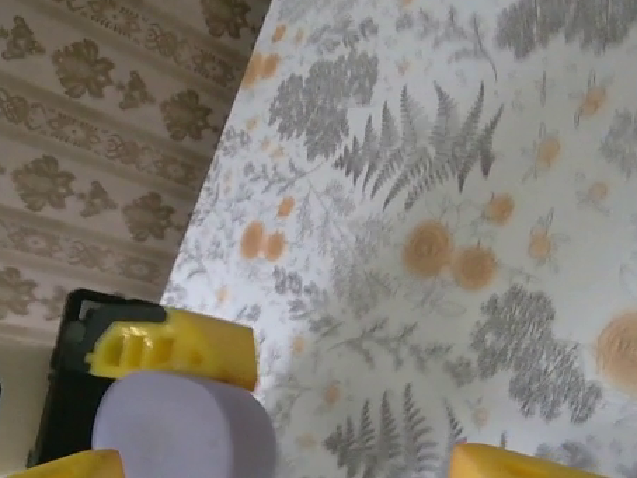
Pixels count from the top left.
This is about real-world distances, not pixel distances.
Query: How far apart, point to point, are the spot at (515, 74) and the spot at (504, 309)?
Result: 155 mm
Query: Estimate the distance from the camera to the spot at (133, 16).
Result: 646 mm
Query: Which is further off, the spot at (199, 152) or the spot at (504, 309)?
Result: the spot at (199, 152)
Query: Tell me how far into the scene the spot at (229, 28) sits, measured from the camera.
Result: 718 mm
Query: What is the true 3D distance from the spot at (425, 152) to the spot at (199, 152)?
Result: 406 mm
